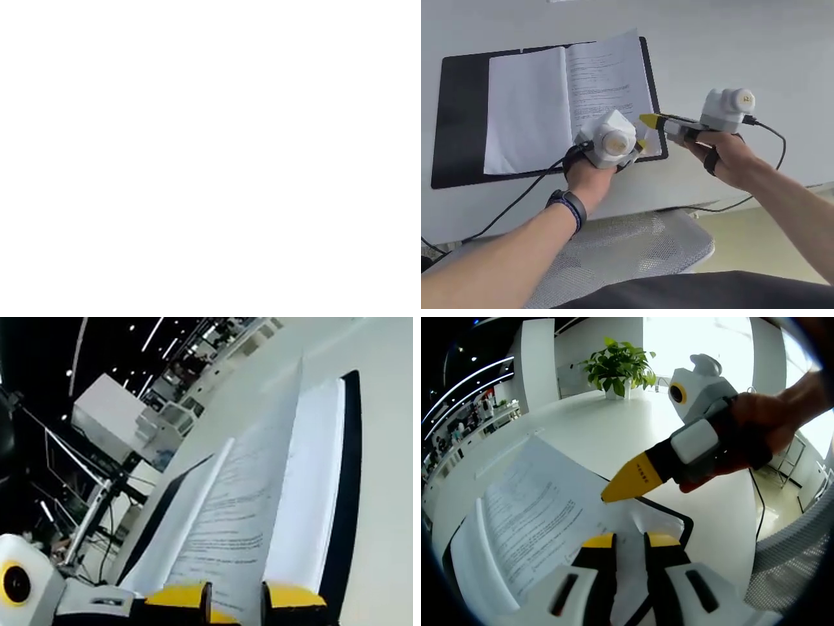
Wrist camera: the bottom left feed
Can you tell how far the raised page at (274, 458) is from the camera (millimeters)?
233 millimeters, roughly.
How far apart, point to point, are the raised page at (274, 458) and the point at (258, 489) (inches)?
About 1.4 inches, straight-line.
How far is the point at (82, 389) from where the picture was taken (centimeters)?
Around 446.9 centimeters.
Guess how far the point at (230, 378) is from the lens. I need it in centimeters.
Roughly 102.4 centimeters.
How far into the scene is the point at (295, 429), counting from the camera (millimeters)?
It's about 237 millimeters away.
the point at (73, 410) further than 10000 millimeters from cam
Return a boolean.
False
